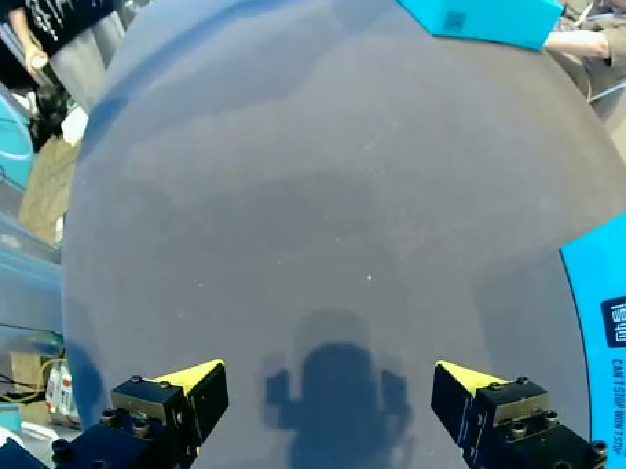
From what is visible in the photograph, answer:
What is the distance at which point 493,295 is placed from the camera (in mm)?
249

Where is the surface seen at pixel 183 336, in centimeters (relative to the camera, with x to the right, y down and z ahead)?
(-13.2, 9.9, 25.8)

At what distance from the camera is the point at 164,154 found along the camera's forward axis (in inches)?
13.23

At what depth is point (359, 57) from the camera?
375mm

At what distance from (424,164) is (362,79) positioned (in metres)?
0.16

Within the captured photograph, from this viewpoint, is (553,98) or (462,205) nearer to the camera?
(462,205)

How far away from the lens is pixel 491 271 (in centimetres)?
25.7

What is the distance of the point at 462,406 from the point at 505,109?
430mm

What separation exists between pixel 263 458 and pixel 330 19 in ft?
2.12

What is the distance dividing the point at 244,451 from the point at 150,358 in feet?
0.45

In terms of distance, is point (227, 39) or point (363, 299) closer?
point (363, 299)

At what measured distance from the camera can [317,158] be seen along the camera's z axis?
0.31 meters

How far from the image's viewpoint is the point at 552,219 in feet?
0.89

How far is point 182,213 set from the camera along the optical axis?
11.94 inches

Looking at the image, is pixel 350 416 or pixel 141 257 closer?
pixel 350 416

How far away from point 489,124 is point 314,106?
0.24 m

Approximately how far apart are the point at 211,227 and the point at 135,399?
24.5 centimetres

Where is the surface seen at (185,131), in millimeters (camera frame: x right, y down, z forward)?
(-172, -141, 346)

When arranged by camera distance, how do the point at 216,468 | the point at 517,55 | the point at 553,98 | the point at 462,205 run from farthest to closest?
the point at 517,55 → the point at 553,98 → the point at 462,205 → the point at 216,468

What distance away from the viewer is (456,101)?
1.108 ft

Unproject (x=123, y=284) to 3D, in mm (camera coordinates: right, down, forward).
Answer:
(-222, 52, 281)

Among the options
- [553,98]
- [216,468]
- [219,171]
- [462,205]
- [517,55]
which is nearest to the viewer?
[216,468]

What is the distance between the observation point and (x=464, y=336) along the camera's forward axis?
239 millimetres
